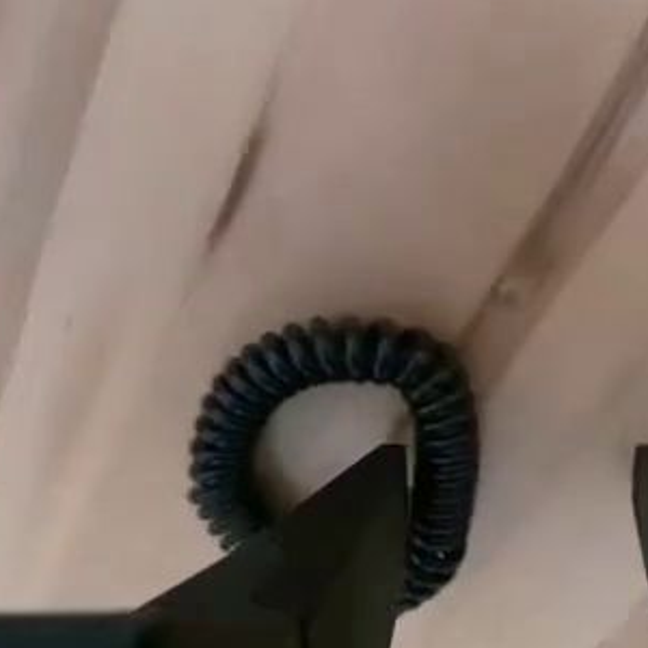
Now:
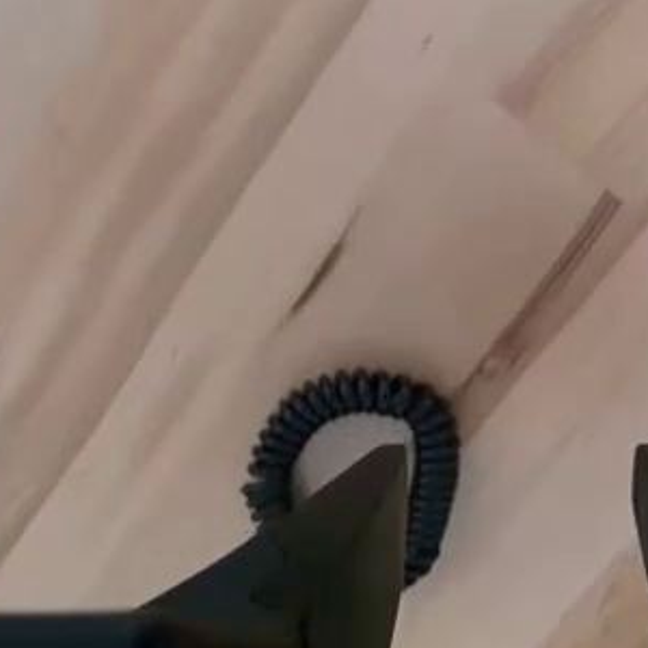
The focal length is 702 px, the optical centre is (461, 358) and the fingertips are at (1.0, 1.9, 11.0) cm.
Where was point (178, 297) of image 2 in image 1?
[42, 242]
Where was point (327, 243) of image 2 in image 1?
[240, 134]
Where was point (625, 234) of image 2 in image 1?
out of view
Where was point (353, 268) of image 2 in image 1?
[282, 167]
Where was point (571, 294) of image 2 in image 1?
[623, 166]
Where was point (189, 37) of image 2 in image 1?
out of view
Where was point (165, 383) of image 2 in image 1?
[56, 367]
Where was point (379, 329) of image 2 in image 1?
[340, 255]
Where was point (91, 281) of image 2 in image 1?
out of view
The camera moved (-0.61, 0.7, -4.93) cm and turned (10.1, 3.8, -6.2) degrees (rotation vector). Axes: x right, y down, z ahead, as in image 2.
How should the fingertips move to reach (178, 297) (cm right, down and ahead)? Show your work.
Same point in image 1: (42, 242)
Lens distortion: small
Corrected for the turn = (42, 242) rotated by (-10.1, -3.8, 6.2) degrees = (-6, 316)
Disparity in x = -6 - 178 = -184 px
Pixels from centre = -6 - 461 = -467 px
Depth = (focal length * move right - pixels from centre * move ahead) / disparity = (702 * (-0.61) - (-467) * (-4.93)) / (-184) = (-428.22 - 2302.31) / (-184) = -2730.53 / (-184) = 14.8 cm
Right of the camera = (x - centre x) * depth / focal length = (178 - 461) * 14.8 / 702 = -6.0 cm
Down from the camera = (y - centre y) * depth / focal length = (297 - 358) * 14.8 / 702 = -1.3 cm
Offset = (right, down, depth) - fingertips = (-6.0, -1.3, 14.8) - (1.0, 1.9, 11.0) = (-7.0, -3.2, 3.8) cm
If I closed now, would that point be between the fingertips? no
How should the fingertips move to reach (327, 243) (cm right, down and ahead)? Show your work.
Same point in image 1: (240, 134)
Lens distortion: small
Corrected for the turn = (240, 134) rotated by (-10.1, -3.8, 6.2) degrees = (217, 237)
Disparity in x = 217 - 327 = -110 px
Pixels from centre = 217 - 461 = -244 px
Depth = (focal length * move right - pixels from centre * move ahead) / disparity = (702 * (-0.61) - (-244) * (-4.93)) / (-110) = (-428.22 - 1202.92) / (-110) = -1631.14 / (-110) = 14.8 cm
Right of the camera = (x - centre x) * depth / focal length = (327 - 461) * 14.8 / 702 = -2.8 cm
Down from the camera = (y - centre y) * depth / focal length = (243 - 358) * 14.8 / 702 = -2.4 cm
Offset = (right, down, depth) - fingertips = (-2.8, -2.4, 14.8) - (1.0, 1.9, 11.0) = (-3.8, -4.3, 3.8) cm
If I closed now, would that point be between the fingertips? no
